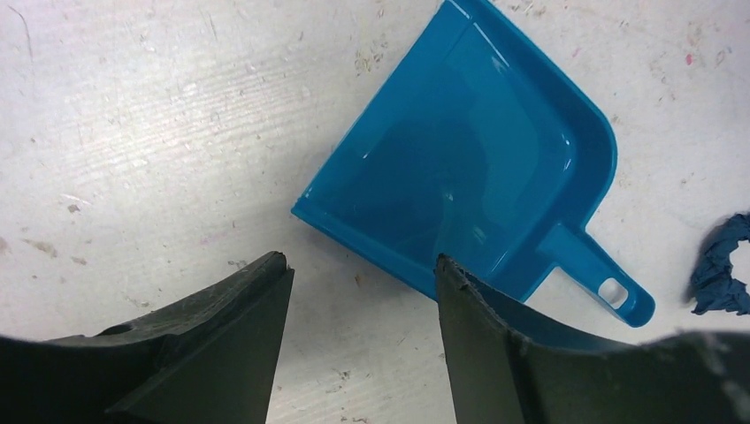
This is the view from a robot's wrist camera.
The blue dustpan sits 18.8 cm from the camera.
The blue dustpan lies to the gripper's right.
